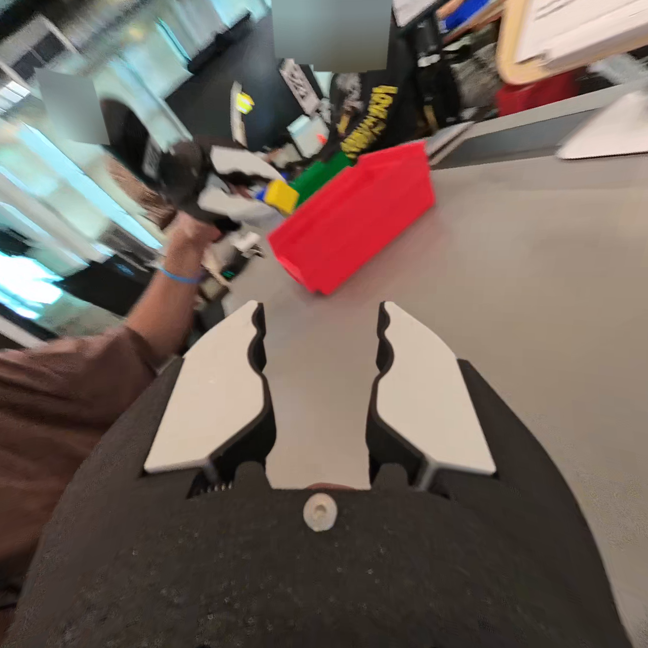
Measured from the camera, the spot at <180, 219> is 382 mm away.
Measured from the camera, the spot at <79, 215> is 4127 mm away.
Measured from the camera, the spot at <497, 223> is 363 mm away.
